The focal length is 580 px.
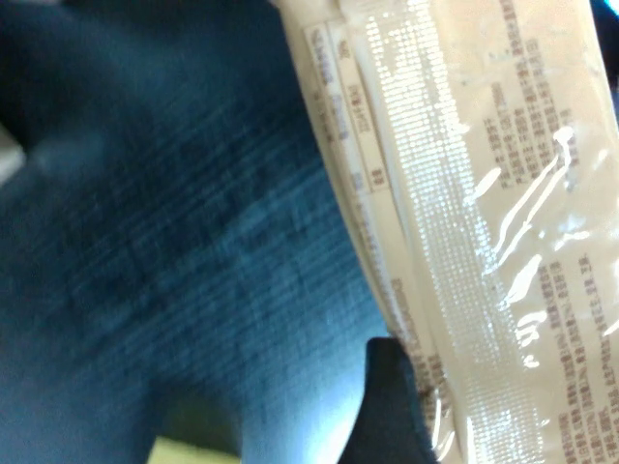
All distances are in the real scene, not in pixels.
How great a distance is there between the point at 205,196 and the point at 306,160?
0.121ft

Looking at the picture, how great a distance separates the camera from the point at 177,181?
20.0cm

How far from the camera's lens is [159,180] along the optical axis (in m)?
0.200

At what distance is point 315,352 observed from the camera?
8.47 inches

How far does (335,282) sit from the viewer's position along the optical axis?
0.682 ft

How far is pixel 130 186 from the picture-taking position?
0.657 ft

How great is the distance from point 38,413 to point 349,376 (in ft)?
0.388

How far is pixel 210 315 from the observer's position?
0.212 metres

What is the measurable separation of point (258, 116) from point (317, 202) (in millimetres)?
35

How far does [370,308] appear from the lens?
210 millimetres

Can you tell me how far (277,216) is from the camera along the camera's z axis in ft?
0.663

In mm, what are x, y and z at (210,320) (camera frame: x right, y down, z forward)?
(-35, 29, 212)

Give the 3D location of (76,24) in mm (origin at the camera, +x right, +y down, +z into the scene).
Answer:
(-73, -69, 187)

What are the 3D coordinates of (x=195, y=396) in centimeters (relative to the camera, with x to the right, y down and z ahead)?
(-4.1, 5.9, 22.0)

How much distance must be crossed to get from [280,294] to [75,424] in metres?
0.094

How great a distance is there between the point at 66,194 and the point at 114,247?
0.079 feet

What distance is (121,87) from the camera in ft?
0.631
